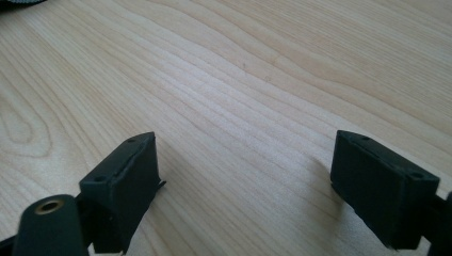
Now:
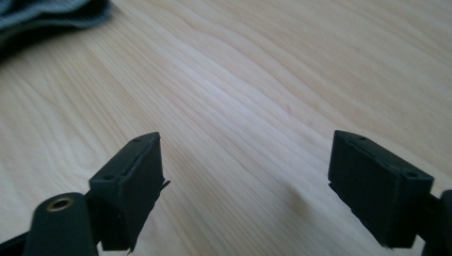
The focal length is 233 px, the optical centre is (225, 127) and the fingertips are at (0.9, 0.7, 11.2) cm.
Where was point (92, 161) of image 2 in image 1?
[27, 136]
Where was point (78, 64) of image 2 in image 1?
[15, 40]
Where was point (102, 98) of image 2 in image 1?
[42, 72]
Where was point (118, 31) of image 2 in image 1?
[63, 7]
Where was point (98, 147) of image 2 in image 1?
[35, 121]
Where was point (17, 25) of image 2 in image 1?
out of view
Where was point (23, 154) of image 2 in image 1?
out of view
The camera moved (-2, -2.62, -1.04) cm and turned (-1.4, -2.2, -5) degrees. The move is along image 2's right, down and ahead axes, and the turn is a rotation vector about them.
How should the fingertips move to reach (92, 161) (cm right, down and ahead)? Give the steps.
Match in image 1: (27, 136)
Lens distortion: small
Corrected for the turn = (27, 136) rotated by (1.4, 2.2, 5) degrees = (42, 114)
Parallax in x = 42 - 92 = -50 px
Pixels from centre = 42 - 225 = -183 px
Depth = (focal length * move right - pixels from centre * move ahead) / parallax = (233 * (-2) - (-183) * (-1.04)) / (-50) = (-466 - 190.32) / (-50) = -656.32 / (-50) = 13.1 cm
Right of the camera = (x - centre x) * depth / focal length = (92 - 225) * 13.1 / 233 = -7.5 cm
Down from the camera = (y - centre y) * depth / focal length = (161 - 127) * 13.1 / 233 = 1.9 cm
From the fingertips = (right, down, depth) - fingertips = (-7.5, 1.9, 13.1) - (0.9, 0.7, 11.2) = (-8.4, 1.2, 1.9) cm
Between the fingers? no
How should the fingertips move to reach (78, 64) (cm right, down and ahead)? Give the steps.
Match in image 1: (15, 40)
Lens distortion: small
Corrected for the turn = (15, 40) rotated by (1.4, 2.2, 5) degrees = (37, 19)
Parallax in y = 19 - 64 = -45 px
Pixels from centre = 19 - 127 = -108 px
Depth = (focal length * move down - pixels from centre * move ahead) / parallax = (233 * (-2.62) - (-108) * (-1.04)) / (-45) = (-610.46 - 112.32) / (-45) = -722.78 / (-45) = 16.1 cm
Right of the camera = (x - centre x) * depth / focal length = (78 - 225) * 16.1 / 233 = -10.2 cm
Down from the camera = (y - centre y) * depth / focal length = (64 - 127) * 16.1 / 233 = -4.4 cm
From the fingertips = (right, down, depth) - fingertips = (-10.2, -4.4, 16.1) - (0.9, 0.7, 11.2) = (-11.1, -5.1, 4.9) cm
Between the fingers? no
